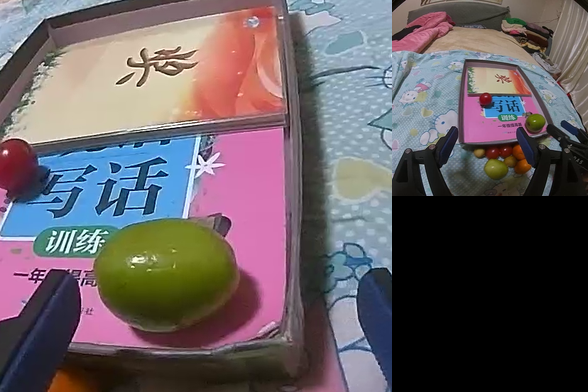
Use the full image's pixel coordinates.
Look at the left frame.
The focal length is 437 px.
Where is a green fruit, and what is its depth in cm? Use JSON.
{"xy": [164, 275], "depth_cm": 14.6}
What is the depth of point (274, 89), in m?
0.253
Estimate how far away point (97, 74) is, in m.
0.311
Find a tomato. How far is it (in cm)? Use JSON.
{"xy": [14, 162], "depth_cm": 23.1}
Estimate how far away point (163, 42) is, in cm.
32.4
